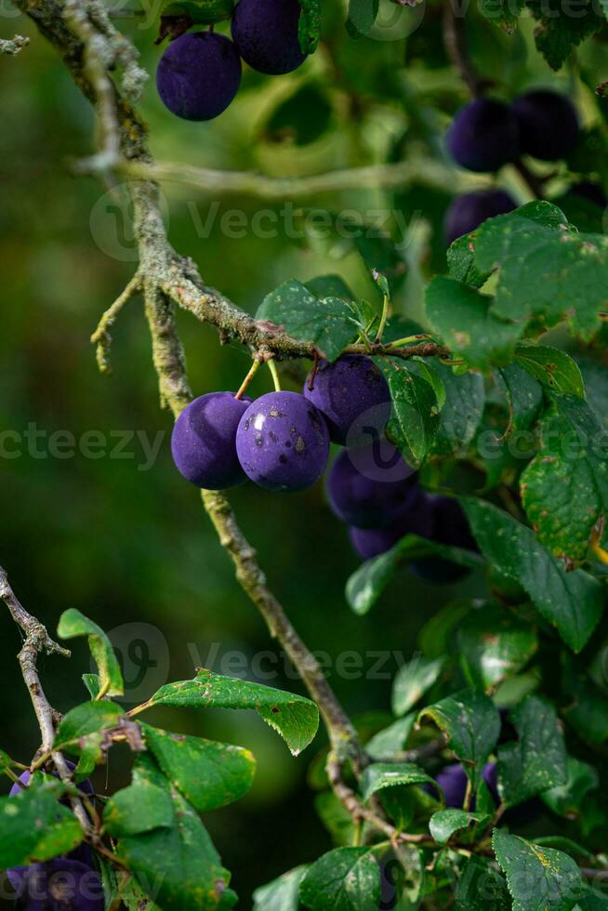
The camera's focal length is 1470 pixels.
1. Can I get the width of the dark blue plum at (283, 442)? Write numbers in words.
twenty-nine millimetres
